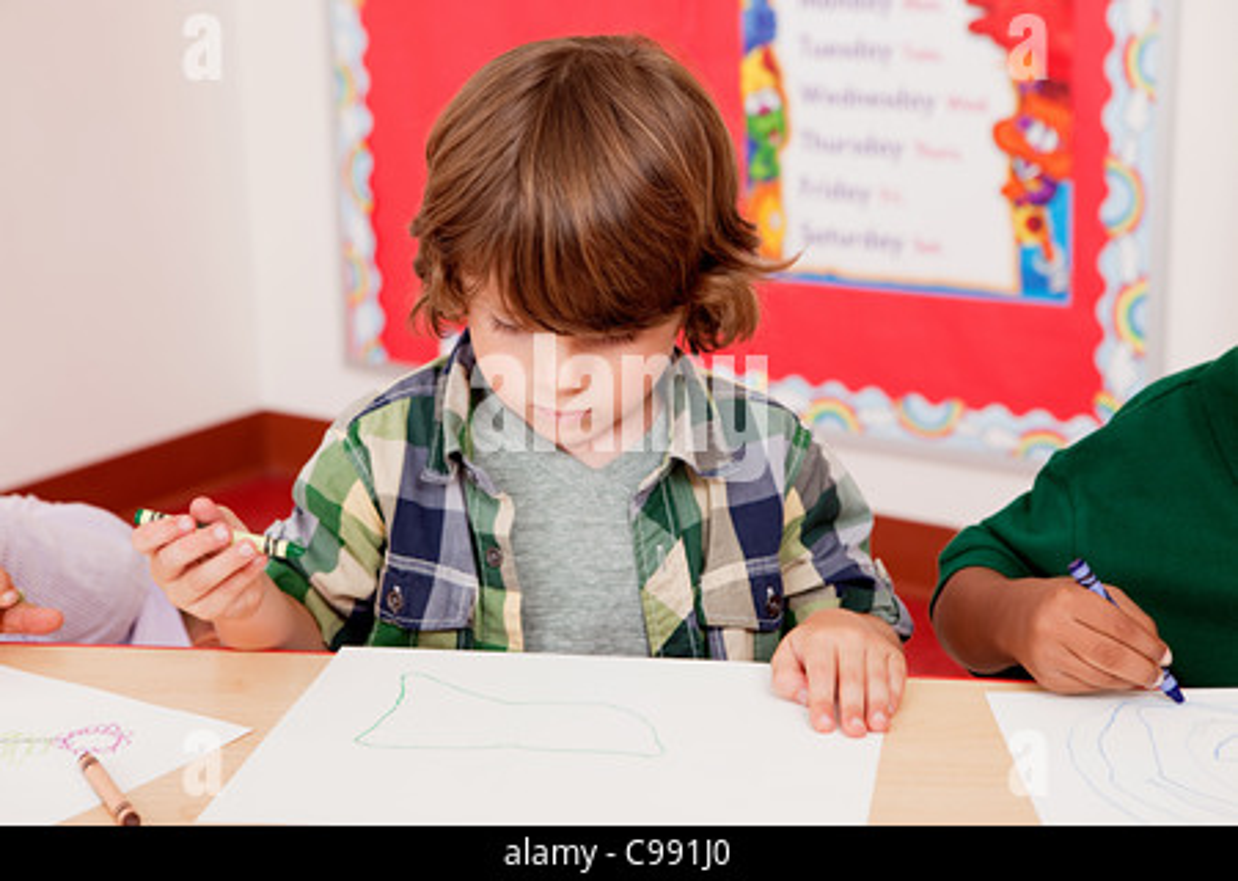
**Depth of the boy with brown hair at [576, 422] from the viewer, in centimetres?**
Looks like 161.1 centimetres.

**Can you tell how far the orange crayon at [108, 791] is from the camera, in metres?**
Roughly 1.293 metres.

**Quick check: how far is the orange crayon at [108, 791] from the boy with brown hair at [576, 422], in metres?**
About 0.450 metres.

